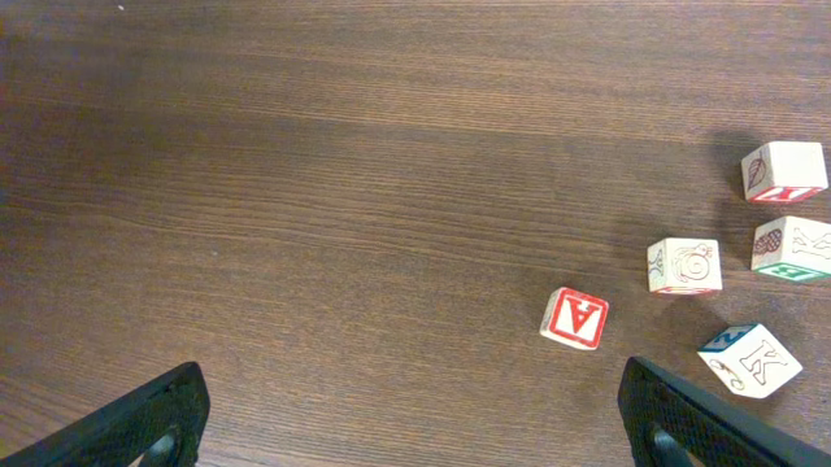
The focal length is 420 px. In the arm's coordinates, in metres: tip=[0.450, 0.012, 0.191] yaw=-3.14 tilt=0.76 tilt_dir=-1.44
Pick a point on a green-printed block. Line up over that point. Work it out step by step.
Green-printed block: at (792, 249)
Spot straight below the gripper: (448, 370)
Offset right in the picture ~ 0.211 m
Offset up in the picture ~ 0.073 m
Picture right, in the arm's axes = (cos(yaw), sin(yaw)) = (cos(-3.14), sin(-3.14)) = (-1.000, -0.002)
Picture up, in the arm's axes = (-sin(yaw), cos(yaw)) = (0.002, -1.000)
Move = offset right * picture right + offset up * picture up = 0.211 * (-1.000, -0.002) + 0.073 * (0.002, -1.000) = (-0.211, -0.073) m
Target = tip + move = (0.450, 0.012) + (-0.211, -0.073) = (0.239, -0.061) m
Length of the move = sqrt((-0.211)**2 + (-0.073)**2) = 0.223 m
Lined up to begin with (within 0.02 m)? 0.223 >= 0.02, so no
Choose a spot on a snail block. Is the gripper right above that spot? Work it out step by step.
Snail block: at (686, 265)
Spot straight below the gripper: (448, 370)
Offset right in the picture ~ 0.148 m
Offset up in the picture ~ 0.064 m
Picture right, in the arm's axes = (cos(yaw), sin(yaw)) = (cos(-3.14), sin(-3.14)) = (-1.000, -0.002)
Picture up, in the arm's axes = (-sin(yaw), cos(yaw)) = (0.002, -1.000)
Move = offset right * picture right + offset up * picture up = 0.148 * (-1.000, -0.002) + 0.064 * (0.002, -1.000) = (-0.148, -0.064) m
Target = tip + move = (0.450, 0.012) + (-0.148, -0.064) = (0.302, -0.052) m
Length of the move = sqrt((-0.148)**2 + (-0.064)**2) = 0.161 m
Lined up (within 0.02 m)? 0.161 >= 0.02, so no
